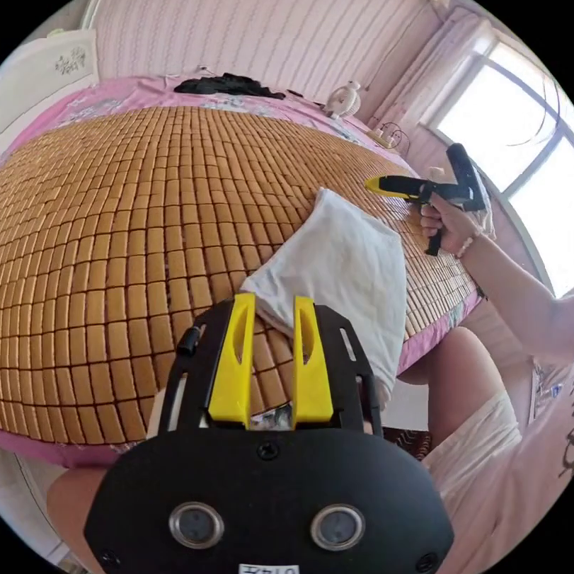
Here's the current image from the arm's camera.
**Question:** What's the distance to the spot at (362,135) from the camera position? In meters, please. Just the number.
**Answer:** 1.209

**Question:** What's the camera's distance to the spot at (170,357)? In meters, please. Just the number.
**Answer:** 0.192

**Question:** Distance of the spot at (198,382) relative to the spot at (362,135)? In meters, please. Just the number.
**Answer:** 1.762

